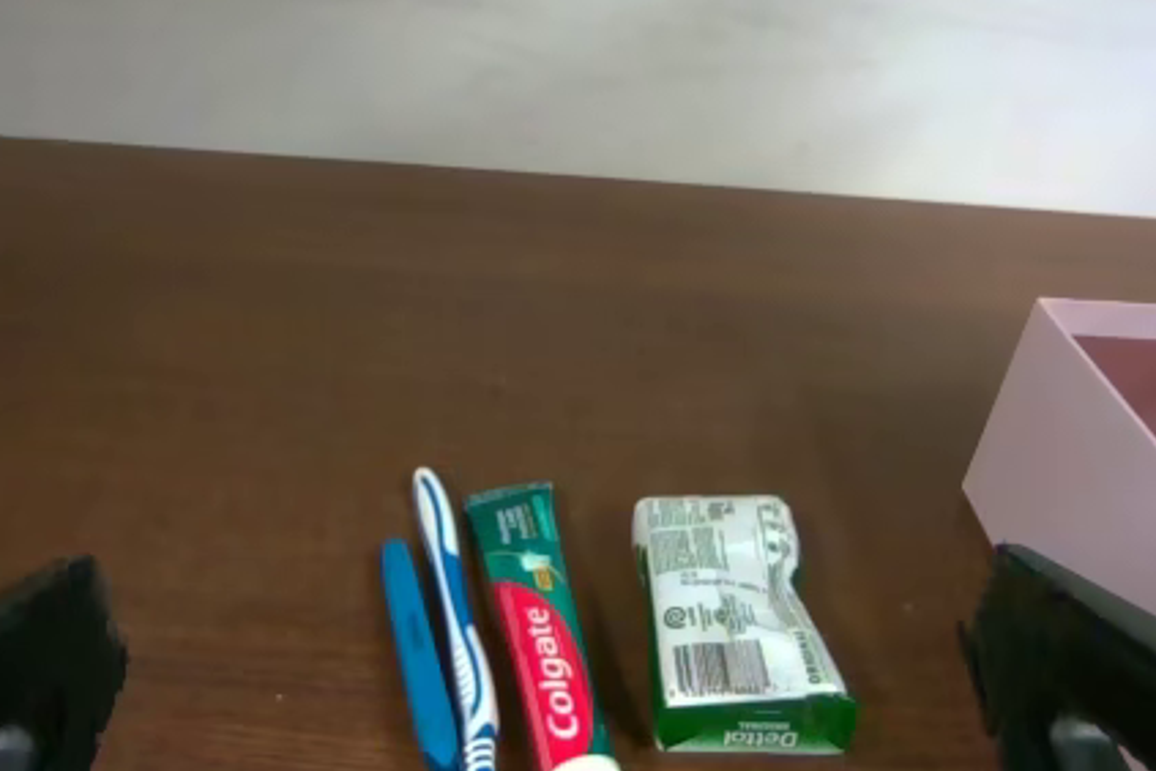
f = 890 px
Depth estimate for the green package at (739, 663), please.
Approximately 9.9 inches.
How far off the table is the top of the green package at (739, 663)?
Its top is 1.3 inches up.
